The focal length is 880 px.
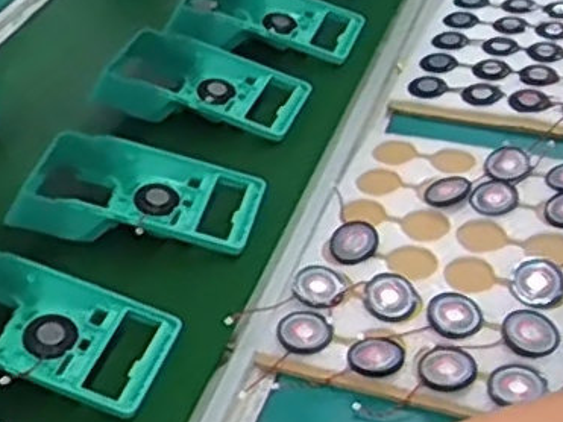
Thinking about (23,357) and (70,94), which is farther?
(70,94)

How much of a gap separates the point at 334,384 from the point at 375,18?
48.4cm

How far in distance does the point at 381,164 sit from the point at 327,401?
0.756 feet

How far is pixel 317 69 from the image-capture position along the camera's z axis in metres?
0.868

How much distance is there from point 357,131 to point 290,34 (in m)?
0.171

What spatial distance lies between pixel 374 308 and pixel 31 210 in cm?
28.1

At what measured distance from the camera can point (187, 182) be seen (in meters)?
0.725

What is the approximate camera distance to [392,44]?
2.858 feet

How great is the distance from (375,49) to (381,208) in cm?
26.8

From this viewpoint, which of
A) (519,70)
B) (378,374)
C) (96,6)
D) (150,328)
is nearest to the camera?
(378,374)

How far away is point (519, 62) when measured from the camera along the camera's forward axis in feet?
2.607

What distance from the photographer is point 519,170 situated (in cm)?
68.2

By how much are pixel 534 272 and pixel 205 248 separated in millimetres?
243

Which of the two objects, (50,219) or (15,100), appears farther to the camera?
(15,100)

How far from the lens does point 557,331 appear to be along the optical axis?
21.79 inches

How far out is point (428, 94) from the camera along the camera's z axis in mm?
782

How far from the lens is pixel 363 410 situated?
0.542 meters

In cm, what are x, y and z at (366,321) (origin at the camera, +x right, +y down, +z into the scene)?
(5.6, 7.2, 57.7)

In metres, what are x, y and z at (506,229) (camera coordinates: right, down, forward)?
(0.163, 0.014, 0.633)

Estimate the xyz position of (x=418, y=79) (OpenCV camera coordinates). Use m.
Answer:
(0.125, -0.121, 0.802)

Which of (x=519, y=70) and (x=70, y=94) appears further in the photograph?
(x=70, y=94)

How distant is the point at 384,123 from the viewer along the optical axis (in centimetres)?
75.8

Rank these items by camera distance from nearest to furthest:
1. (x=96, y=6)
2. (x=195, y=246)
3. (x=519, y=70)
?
1. (x=195, y=246)
2. (x=519, y=70)
3. (x=96, y=6)
